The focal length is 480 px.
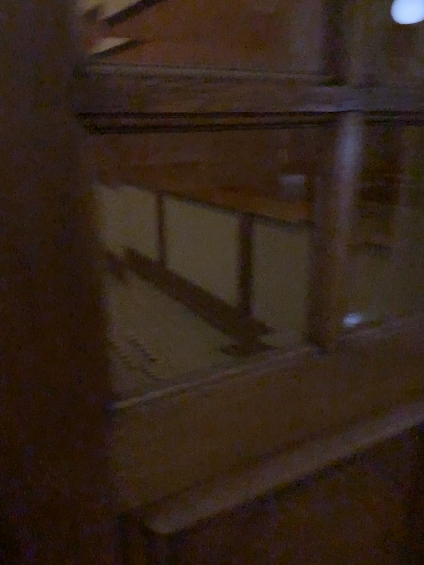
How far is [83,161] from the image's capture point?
1.45 ft

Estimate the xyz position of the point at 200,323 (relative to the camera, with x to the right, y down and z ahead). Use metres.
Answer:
(-0.08, 0.30, 3.43)

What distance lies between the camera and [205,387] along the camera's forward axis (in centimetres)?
64

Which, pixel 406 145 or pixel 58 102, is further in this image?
pixel 406 145

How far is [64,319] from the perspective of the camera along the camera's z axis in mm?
488

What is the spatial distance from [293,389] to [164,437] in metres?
0.24

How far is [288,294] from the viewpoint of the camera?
2.55 metres

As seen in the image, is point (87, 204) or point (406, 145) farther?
point (406, 145)

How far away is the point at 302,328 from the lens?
77 cm

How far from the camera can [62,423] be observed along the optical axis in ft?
1.72

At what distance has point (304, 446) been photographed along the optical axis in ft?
2.52

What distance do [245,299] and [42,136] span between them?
253 centimetres

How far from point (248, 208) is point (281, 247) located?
1.08 ft

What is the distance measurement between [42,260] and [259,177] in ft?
7.15

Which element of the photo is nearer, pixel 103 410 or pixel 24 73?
pixel 24 73

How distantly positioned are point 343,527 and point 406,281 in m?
0.60

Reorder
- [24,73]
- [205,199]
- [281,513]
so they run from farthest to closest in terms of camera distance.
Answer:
[205,199], [281,513], [24,73]

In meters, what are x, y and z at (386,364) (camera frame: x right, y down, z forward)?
(0.26, 0.12, 0.73)

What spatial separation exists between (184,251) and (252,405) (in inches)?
109

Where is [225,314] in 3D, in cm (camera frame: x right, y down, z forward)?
(9, 21, 312)

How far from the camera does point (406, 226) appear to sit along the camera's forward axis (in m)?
0.64

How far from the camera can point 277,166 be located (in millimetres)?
2375

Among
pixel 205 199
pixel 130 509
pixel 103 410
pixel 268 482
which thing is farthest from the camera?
pixel 205 199
